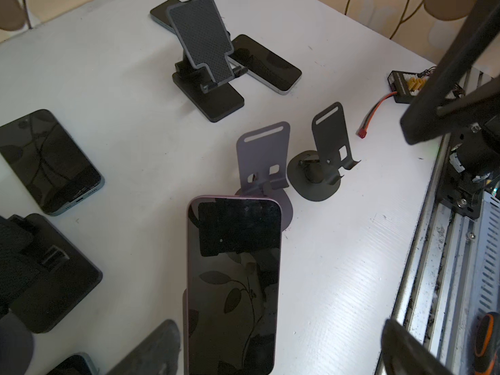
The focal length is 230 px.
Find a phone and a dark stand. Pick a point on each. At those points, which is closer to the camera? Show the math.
Phone: pixel (57, 174), depth ≈ 28.7 cm
Dark stand: pixel (313, 168), depth ≈ 35.0 cm
Compare the depths: 28.7 < 35.0
Answer: phone
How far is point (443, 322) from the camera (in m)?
0.293
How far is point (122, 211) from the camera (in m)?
0.288
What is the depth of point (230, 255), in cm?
17.3
